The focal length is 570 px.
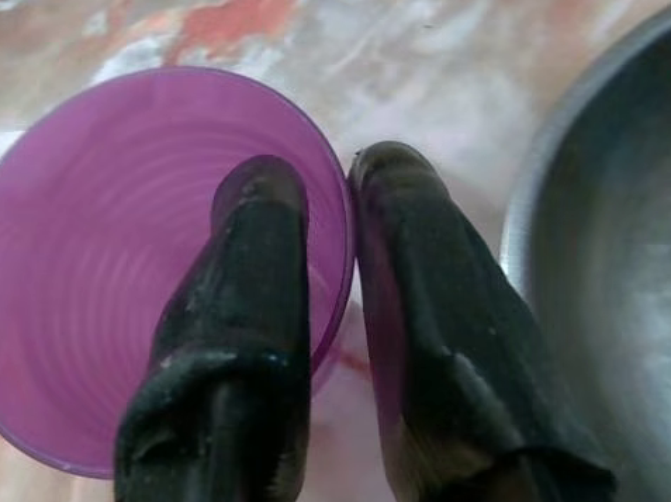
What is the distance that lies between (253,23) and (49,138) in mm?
167

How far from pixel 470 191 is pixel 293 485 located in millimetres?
133

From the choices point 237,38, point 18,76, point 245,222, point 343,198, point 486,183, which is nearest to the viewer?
point 245,222

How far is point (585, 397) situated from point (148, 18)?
280 millimetres

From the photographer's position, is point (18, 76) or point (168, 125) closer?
point (168, 125)

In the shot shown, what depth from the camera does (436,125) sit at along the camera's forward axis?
207mm

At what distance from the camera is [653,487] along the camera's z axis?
0.410 feet

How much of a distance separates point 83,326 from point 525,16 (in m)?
0.194

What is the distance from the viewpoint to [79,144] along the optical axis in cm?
13.1

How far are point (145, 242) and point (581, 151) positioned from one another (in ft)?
0.389

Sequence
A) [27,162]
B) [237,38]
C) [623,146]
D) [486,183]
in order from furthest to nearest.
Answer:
1. [237,38]
2. [486,183]
3. [623,146]
4. [27,162]

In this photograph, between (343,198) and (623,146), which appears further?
(623,146)

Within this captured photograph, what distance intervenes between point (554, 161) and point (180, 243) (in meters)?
0.102

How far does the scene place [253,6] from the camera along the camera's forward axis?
275mm

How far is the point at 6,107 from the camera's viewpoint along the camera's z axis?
29.7cm

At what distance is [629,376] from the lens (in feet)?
0.462

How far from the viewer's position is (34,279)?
0.129 metres

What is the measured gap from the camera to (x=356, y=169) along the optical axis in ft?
0.336

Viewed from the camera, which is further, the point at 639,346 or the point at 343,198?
the point at 639,346

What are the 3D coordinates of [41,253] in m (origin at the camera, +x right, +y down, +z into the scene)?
(-0.070, 0.001, 0.131)

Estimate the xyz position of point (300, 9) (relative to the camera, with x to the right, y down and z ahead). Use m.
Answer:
(-0.017, -0.116, 0.263)

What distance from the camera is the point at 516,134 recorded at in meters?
0.194

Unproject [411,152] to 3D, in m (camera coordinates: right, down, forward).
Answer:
(0.013, -0.017, 0.100)
